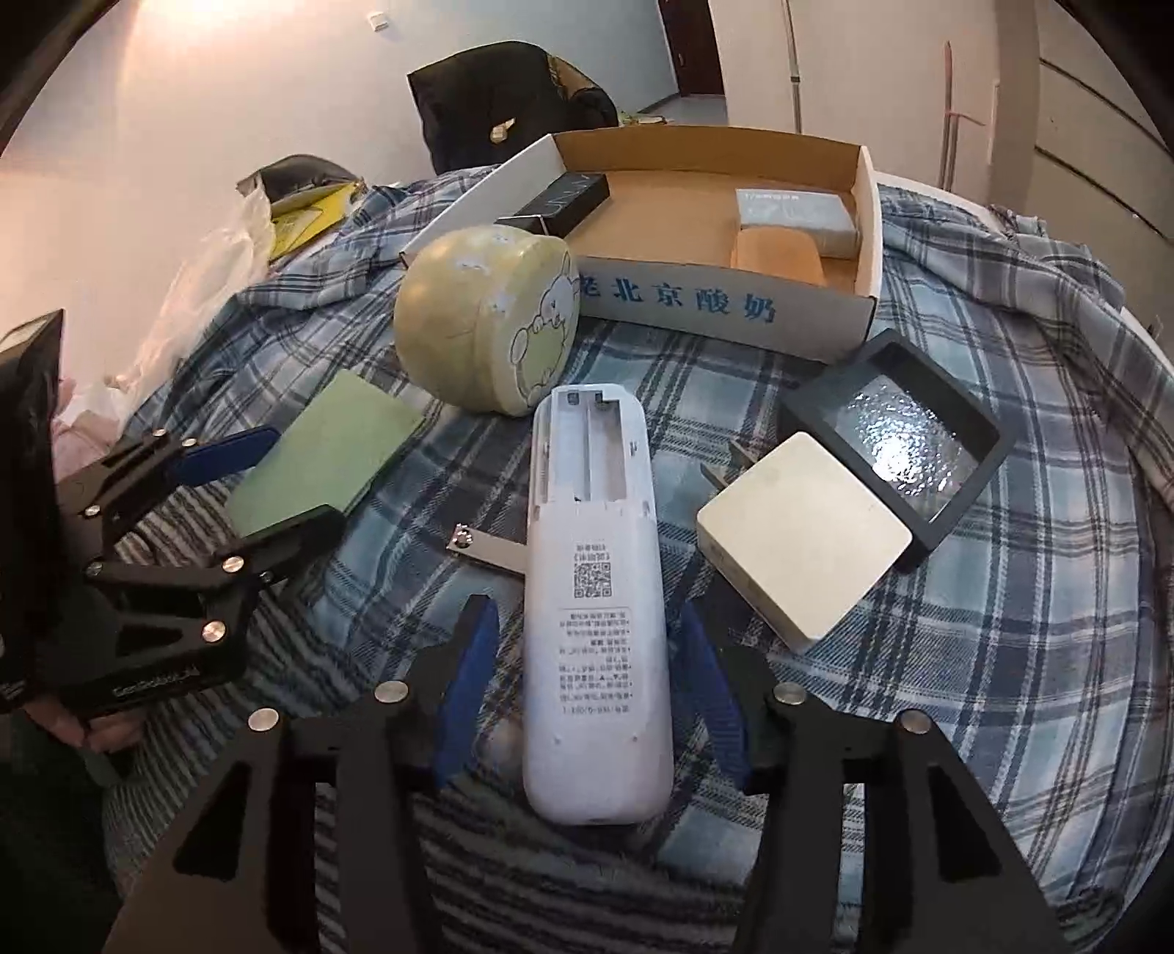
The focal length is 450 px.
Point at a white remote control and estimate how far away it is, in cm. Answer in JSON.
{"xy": [594, 616], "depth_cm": 11.4}
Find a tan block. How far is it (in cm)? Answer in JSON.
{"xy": [777, 253], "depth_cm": 17.4}
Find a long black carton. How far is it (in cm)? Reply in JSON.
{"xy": [565, 201], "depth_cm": 24.5}
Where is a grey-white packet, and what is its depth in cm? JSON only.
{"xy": [795, 213], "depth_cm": 18.5}
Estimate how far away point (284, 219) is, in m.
0.434
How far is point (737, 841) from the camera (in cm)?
8.9
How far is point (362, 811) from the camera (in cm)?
4.6
